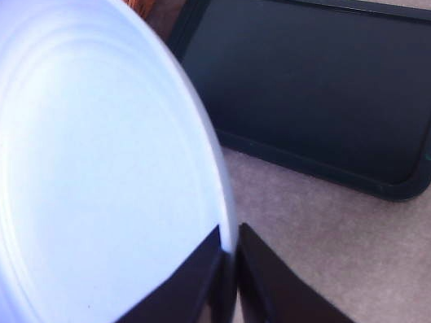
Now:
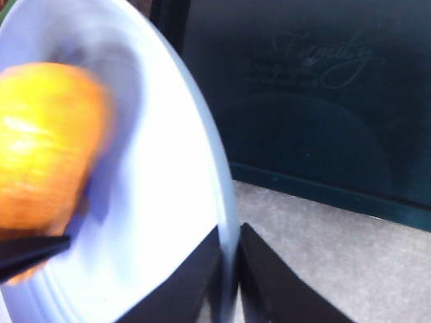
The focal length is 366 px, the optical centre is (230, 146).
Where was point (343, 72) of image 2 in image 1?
[308, 85]
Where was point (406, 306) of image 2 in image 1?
[323, 232]
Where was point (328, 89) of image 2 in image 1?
[297, 93]
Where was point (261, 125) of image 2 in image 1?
[246, 109]
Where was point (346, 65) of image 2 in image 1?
[310, 81]
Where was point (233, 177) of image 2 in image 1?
[217, 141]
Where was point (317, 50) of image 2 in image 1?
[294, 69]
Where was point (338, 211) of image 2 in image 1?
[289, 171]
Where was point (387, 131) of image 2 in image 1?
[329, 124]
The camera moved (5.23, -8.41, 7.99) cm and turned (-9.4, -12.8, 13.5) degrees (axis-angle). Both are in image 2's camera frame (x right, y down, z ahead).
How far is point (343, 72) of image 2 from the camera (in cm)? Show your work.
Same point in image 1: (308, 85)
Lens distortion: small
Without the rotation = (308, 85) rotated by (9.4, 12.8, -13.5) degrees = (378, -15)
Disparity in y = -15 - 72 = -87 px
Pixels from centre = -15 - 146 = -161 px
Depth = (focal length · move down - pixels from centre · move ahead) / disparity = (366 · (-8.41) - (-161) · 7.99) / (-87) = (-3078.06 - (-1286.39)) / (-87) = -1791.67 / (-87) = 20.6 cm
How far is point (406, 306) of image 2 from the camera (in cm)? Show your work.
Same point in image 1: (323, 232)
Lens distortion: small
Without the rotation = (323, 232) rotated by (9.4, 12.8, -13.5) degrees = (426, 140)
Disparity in y = 140 - 306 = -166 px
Pixels from centre = 140 - 146 = -6 px
Depth = (focal length · move down - pixels from centre · move ahead) / disparity = (366 · (-8.41) - (-6) · 7.99) / (-166) = (-3078.06 - (-47.94)) / (-166) = -3030.12 / (-166) = 18.3 cm
